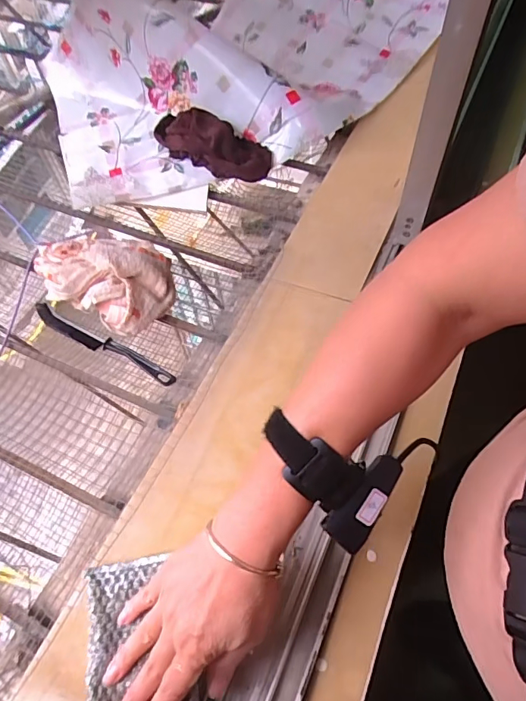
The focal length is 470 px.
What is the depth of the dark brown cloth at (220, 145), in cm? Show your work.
Opposite edges: (159, 121), (270, 171)
True span across the line of sight ≈ 17.8 cm
Span in the image = √((270 − 159)² + (171 − 121)²) = 122 px
Distance = focal length × true span / span in the image = 470 × 17.8 / 122 = 68.6 cm
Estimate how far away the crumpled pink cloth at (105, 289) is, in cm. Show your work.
Opposite edges: (39, 247), (167, 311)
True span across the line of sight ≈ 17.6 cm
Span in the image = √((167 − 39)² + (311 − 247)²) = 143 px
Distance = focal length × true span / span in the image = 470 × 17.6 / 143 = 57.8 cm
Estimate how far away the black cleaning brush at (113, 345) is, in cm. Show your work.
Opposite edges: (35, 308), (174, 383)
True span across the line of sight ≈ 18.6 cm
Span in the image = √((174 − 35)² + (383 − 308)²) = 158 px
Distance = focal length × true span / span in the image = 470 × 18.6 / 158 = 55.3 cm
